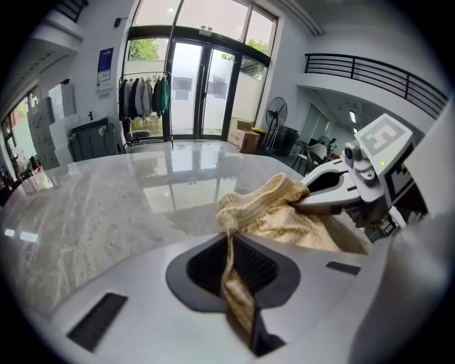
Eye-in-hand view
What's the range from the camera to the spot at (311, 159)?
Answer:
Approx. 1.077m.
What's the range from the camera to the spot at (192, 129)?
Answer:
Approx. 2.451m.
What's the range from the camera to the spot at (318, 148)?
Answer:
Approx. 1.713m.
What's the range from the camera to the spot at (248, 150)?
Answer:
Approx. 2.523m.
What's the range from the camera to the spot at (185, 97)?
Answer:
Approx. 1.940m.
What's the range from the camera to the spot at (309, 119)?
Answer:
Approx. 3.510m.
